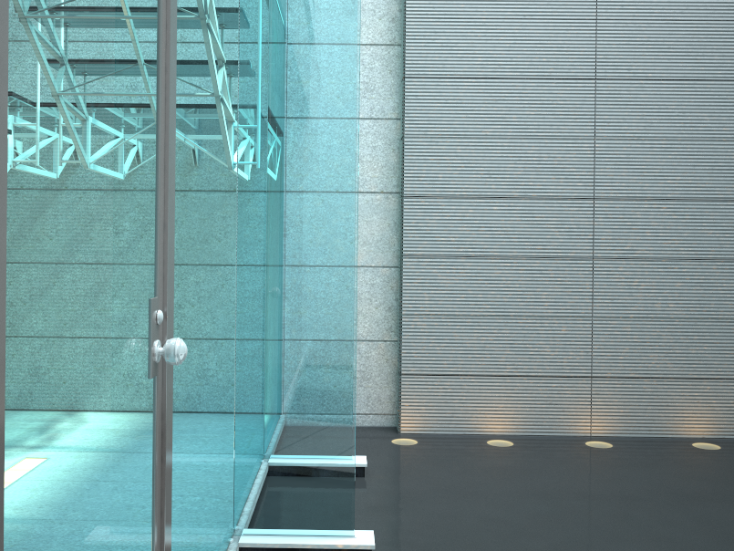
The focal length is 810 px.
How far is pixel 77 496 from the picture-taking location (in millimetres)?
1048

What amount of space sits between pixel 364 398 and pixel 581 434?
1.15 metres

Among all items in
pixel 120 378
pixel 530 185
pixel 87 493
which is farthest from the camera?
pixel 530 185

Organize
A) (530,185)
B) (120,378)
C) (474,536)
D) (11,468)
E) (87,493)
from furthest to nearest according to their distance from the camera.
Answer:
(530,185) → (474,536) → (120,378) → (87,493) → (11,468)

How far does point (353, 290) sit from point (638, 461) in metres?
1.99

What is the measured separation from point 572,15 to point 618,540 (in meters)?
2.69

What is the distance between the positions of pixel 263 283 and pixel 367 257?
1929 millimetres

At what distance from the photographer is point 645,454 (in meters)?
3.93

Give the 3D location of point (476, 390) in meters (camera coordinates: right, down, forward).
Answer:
(0.57, 0.60, 4.26)

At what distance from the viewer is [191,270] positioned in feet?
5.82

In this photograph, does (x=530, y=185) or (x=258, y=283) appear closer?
(x=258, y=283)

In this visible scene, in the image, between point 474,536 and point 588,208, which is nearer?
point 474,536

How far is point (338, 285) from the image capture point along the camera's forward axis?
2516 mm

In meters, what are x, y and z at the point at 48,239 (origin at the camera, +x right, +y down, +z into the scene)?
(-0.37, -0.04, 0.93)

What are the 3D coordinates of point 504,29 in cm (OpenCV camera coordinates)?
(72, -128, 422)

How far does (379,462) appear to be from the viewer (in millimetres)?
3685

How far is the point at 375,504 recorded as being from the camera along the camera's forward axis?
3.08 meters

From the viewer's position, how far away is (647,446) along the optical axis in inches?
161

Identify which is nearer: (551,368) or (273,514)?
(273,514)

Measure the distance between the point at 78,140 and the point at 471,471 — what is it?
9.39ft

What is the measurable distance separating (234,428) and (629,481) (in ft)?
5.99

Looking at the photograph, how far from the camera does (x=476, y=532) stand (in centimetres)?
279

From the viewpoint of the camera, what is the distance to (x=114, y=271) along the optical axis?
47.1 inches
